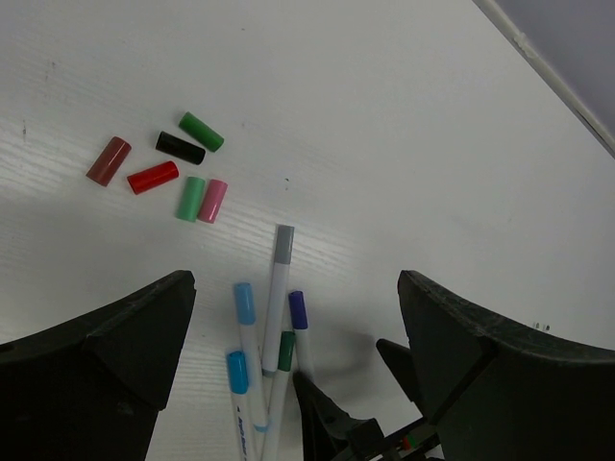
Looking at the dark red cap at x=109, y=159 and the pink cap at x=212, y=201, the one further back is the pink cap.
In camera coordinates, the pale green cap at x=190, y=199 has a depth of two hundred fifty-five millimetres.
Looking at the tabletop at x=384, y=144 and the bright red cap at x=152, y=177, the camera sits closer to the bright red cap.
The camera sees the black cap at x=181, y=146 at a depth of two hundred forty-seven millimetres.
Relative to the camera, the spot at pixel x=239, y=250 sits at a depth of two hundred eighty-three millimetres.
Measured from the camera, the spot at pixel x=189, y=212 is two hundred fifty-five millimetres away.
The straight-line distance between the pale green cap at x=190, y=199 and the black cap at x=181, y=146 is thirty-five millimetres.
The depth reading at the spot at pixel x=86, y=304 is two hundred thirty-two millimetres.
